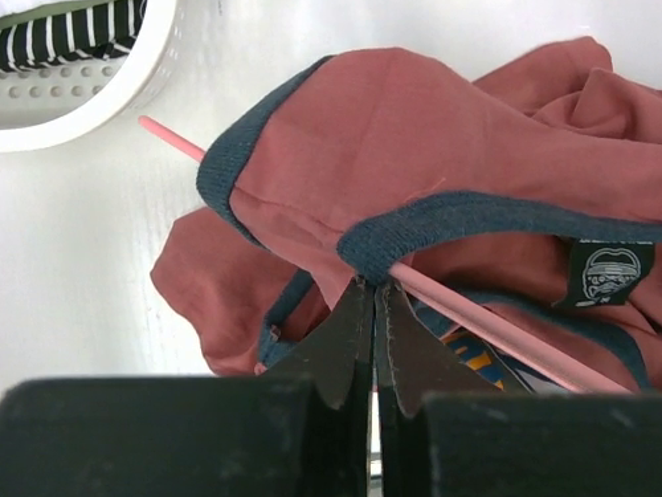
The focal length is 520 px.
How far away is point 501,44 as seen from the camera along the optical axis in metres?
0.286

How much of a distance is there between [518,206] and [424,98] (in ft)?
0.149

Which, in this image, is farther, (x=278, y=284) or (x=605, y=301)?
(x=278, y=284)

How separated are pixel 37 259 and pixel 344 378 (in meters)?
0.299

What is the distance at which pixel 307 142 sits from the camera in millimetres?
159

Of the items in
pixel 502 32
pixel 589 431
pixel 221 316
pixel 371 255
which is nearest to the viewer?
pixel 589 431

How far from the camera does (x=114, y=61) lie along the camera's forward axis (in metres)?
0.297

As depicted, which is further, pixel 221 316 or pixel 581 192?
pixel 221 316

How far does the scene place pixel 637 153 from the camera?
0.650 ft

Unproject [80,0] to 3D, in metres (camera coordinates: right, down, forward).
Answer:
(-0.121, -0.120, 0.252)

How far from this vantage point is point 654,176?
197 millimetres

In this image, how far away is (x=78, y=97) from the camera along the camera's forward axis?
302 millimetres

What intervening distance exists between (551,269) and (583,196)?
42 millimetres

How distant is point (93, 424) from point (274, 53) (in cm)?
29.0

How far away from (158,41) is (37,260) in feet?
0.569

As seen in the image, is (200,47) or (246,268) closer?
(246,268)

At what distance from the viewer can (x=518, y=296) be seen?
22.3cm

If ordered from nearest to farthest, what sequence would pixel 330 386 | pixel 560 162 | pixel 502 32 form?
pixel 330 386 → pixel 560 162 → pixel 502 32

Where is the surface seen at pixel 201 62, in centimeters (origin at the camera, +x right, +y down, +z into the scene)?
(-7.4, -10.7, 29.9)

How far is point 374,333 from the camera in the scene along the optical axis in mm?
101

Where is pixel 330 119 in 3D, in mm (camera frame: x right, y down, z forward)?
(0, -41, 163)

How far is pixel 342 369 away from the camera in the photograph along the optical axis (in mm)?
84

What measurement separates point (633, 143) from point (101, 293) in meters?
0.296
